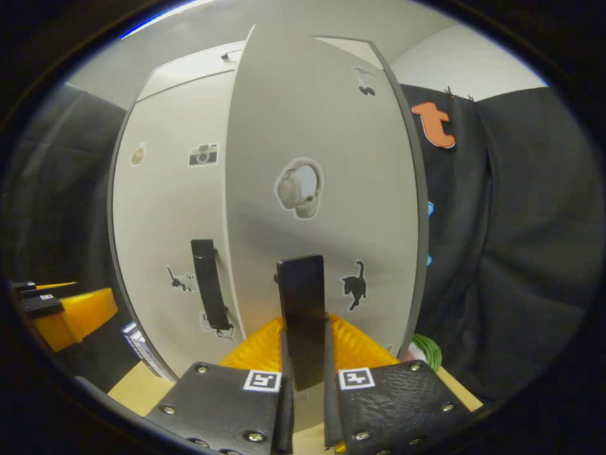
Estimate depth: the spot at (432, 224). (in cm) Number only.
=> 66.9
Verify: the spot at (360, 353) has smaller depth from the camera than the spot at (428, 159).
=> yes
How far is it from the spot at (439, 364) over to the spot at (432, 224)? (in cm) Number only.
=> 59.4
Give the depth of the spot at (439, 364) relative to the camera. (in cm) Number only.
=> 40.8
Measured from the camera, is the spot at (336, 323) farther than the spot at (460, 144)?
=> no
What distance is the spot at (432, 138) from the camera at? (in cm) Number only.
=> 62.5
